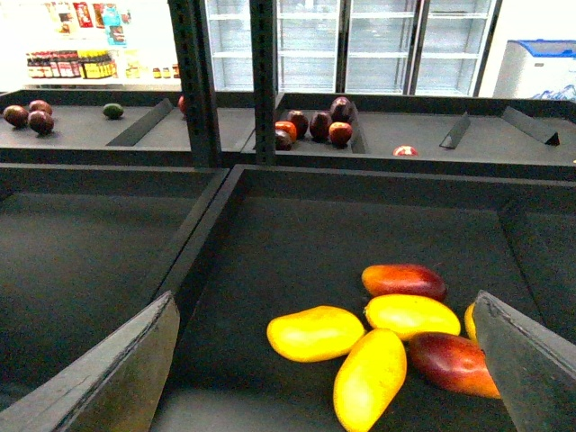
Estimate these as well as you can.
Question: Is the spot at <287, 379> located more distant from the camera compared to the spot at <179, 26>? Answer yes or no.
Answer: no

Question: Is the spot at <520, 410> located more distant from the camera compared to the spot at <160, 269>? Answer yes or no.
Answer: no

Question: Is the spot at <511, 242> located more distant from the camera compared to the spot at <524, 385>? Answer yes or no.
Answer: yes

